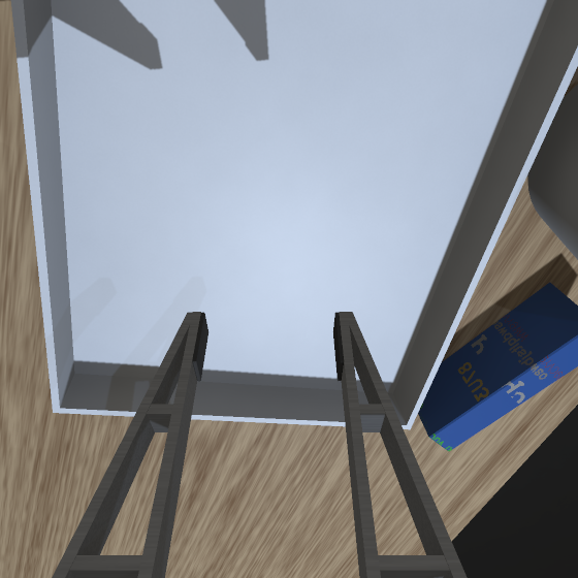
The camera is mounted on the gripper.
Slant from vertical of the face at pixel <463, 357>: 0 deg
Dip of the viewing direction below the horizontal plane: 58 deg
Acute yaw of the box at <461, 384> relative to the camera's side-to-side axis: 45 deg
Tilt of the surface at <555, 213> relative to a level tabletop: 80 deg
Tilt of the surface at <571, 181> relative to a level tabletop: 81 deg
